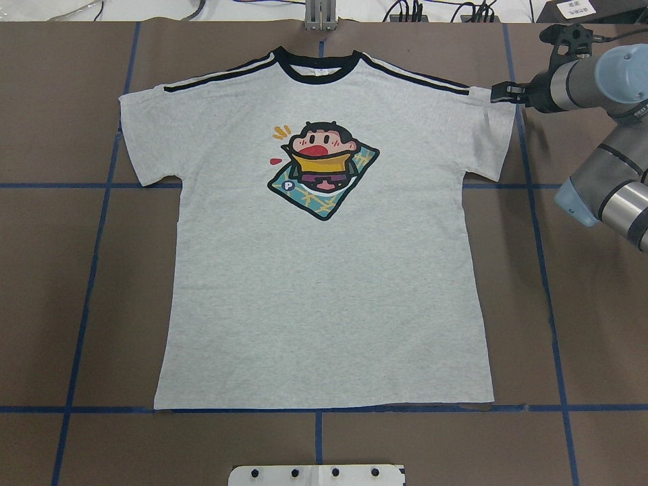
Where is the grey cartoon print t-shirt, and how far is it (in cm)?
(322, 255), 84.7 cm
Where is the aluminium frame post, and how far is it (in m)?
(319, 15), 0.990 m
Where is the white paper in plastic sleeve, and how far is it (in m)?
(4, 10), 1.169 m
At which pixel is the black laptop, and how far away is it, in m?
(550, 11), 1.122 m
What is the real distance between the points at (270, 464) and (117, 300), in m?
0.379
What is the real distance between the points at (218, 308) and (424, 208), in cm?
41.5
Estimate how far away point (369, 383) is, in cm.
76.3
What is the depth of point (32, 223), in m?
0.862
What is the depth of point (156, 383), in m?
0.764
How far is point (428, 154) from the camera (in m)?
0.924
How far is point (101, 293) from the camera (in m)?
0.820
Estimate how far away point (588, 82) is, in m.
0.679
